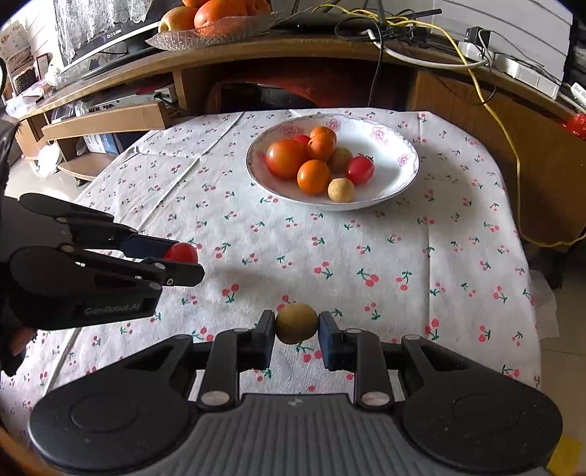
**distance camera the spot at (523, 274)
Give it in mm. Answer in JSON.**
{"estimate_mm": 185}

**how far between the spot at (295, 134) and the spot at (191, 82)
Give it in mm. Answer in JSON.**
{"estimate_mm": 271}

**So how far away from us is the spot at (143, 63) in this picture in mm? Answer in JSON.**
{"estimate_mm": 360}

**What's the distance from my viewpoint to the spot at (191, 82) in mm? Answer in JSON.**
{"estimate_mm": 405}

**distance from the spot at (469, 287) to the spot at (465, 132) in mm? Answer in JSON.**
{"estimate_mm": 247}

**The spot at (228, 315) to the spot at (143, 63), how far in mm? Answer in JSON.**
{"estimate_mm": 498}

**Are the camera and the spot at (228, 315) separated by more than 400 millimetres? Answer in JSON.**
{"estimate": false}

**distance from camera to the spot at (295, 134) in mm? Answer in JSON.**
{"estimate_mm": 316}

